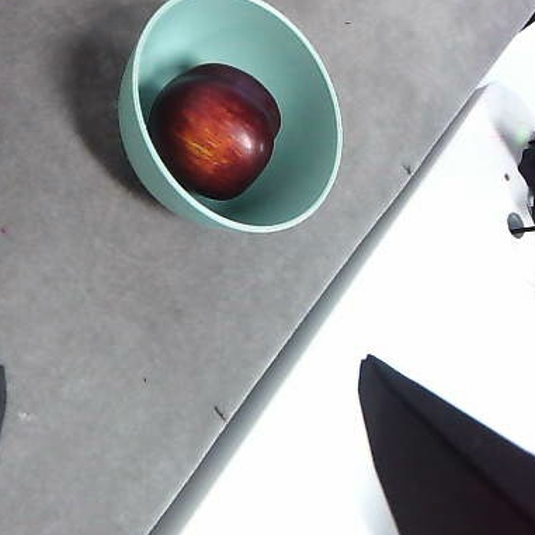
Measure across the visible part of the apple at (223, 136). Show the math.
Physical size ≈ 6.1 cm
Endpoints: (169, 82), (260, 173)
Size in pixels = sqrt((260 - 169)^2 + (173 - 82)^2) = 129 px
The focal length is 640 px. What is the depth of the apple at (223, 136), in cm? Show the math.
Distance = focal length * physical size / size in pixels = 640 * 6.1 / 129 = 30.3 cm
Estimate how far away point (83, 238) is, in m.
0.306
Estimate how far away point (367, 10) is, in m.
0.448
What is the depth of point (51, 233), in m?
0.298
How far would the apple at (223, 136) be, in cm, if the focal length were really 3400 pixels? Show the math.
Distance = focal length * physical size / size in pixels = 3400 * 6.1 / 129 = 160.8 cm
